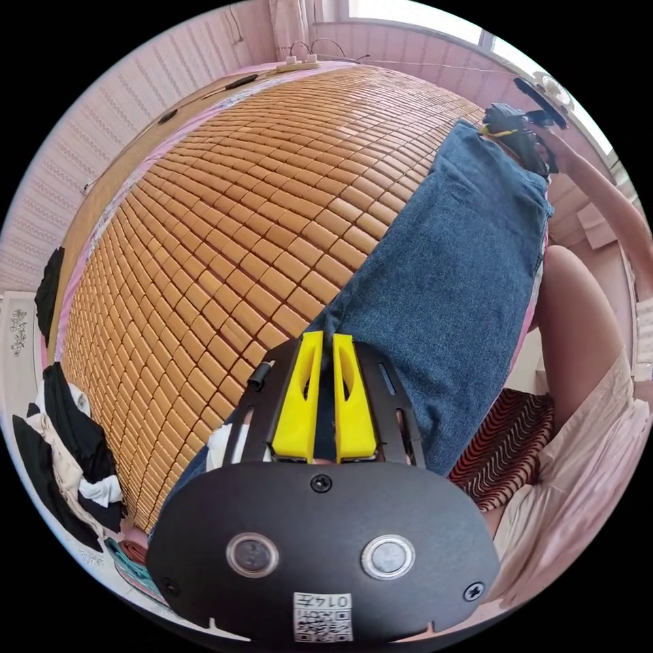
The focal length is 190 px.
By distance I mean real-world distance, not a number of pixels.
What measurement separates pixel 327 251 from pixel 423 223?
0.123 m

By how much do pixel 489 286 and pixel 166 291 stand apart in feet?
1.419

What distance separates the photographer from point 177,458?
0.185 metres

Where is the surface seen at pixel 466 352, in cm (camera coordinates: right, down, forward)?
(14.4, 2.0, 17.3)

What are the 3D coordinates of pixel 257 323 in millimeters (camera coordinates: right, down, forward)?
(-81, -10, 201)

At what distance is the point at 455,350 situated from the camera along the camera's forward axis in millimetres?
174

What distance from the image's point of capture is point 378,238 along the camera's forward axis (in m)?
0.205

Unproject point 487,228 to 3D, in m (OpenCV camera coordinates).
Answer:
(0.221, -0.148, 0.192)

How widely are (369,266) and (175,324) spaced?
25.6 centimetres

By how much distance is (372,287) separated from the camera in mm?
188

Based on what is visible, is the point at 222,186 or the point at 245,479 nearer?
the point at 245,479

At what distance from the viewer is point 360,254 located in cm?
20.5

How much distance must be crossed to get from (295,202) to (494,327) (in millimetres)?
293

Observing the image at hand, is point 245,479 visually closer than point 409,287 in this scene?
Yes

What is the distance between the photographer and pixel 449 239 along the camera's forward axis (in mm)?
190

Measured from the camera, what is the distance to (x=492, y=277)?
0.599 ft

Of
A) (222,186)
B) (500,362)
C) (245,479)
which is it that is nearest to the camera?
(245,479)

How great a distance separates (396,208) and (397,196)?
0.024 m

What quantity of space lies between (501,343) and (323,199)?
0.283m

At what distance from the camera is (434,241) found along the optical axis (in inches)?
7.48

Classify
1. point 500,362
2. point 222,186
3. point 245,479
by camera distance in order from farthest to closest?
point 222,186 → point 500,362 → point 245,479

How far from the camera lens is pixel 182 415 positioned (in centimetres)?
19.2
